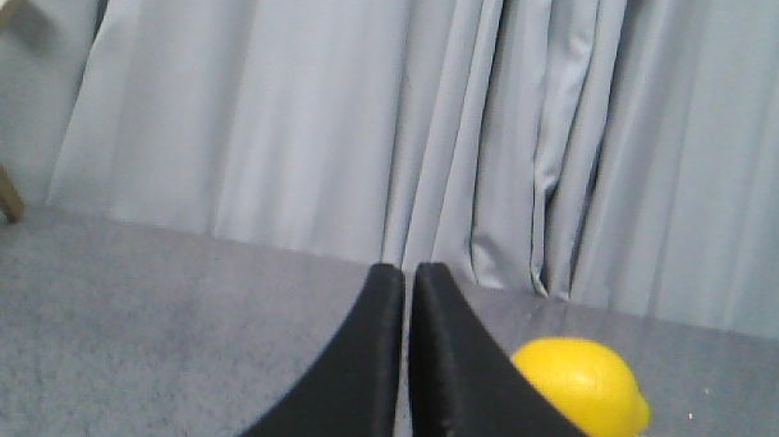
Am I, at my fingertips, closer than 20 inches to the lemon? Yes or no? yes
